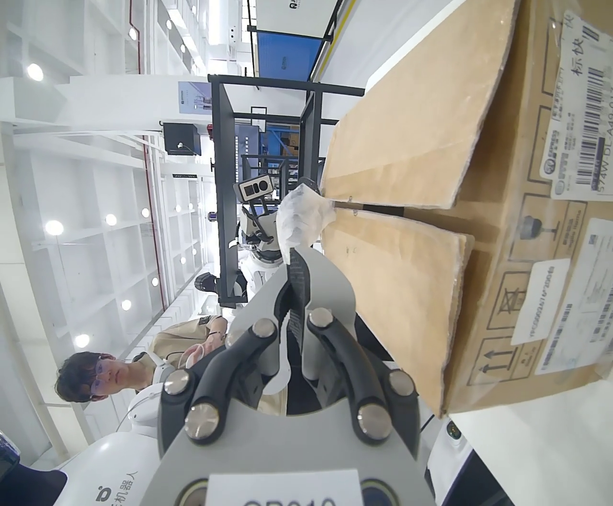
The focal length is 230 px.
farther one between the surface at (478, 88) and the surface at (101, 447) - The surface at (101, 447).
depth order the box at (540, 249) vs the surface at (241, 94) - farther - The surface at (241, 94).
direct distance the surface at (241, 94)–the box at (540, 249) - 447 centimetres.
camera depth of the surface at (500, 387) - 13 centimetres.
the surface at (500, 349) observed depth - 12 centimetres.
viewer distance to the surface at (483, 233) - 11 centimetres.
